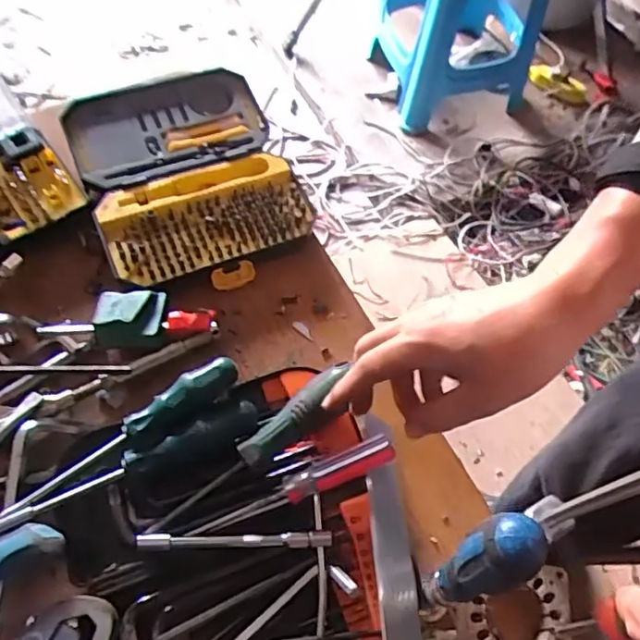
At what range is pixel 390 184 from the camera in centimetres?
151.8

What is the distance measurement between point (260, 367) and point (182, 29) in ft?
5.62

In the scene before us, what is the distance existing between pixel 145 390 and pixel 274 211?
19.9 centimetres

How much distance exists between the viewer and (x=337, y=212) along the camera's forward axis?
1496 mm

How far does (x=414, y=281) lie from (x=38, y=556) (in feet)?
3.68

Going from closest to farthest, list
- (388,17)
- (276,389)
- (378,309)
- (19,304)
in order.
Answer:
(276,389) < (19,304) < (378,309) < (388,17)

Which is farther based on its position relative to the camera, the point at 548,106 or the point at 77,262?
the point at 548,106

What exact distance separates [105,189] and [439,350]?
1.199ft

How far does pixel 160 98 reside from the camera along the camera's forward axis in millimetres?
573

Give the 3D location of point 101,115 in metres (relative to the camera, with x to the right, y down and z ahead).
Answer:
(-0.212, -0.199, 0.557)

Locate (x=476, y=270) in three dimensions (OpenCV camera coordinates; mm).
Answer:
(387, -122, 1418)

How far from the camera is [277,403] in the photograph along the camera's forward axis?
444 millimetres

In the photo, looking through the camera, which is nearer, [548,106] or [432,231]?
[432,231]

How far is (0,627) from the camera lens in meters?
0.38

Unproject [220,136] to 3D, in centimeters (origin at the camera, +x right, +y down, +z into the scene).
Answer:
(-9.9, -18.4, 57.4)

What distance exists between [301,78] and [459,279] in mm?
804

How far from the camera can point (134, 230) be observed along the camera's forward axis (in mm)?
503

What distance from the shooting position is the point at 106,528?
1.285 ft

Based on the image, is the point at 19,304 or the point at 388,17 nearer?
the point at 19,304

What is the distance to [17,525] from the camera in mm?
373

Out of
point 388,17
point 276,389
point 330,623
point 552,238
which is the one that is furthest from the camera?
point 388,17

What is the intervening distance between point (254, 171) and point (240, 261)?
0.11m

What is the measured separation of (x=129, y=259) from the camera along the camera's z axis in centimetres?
49.3
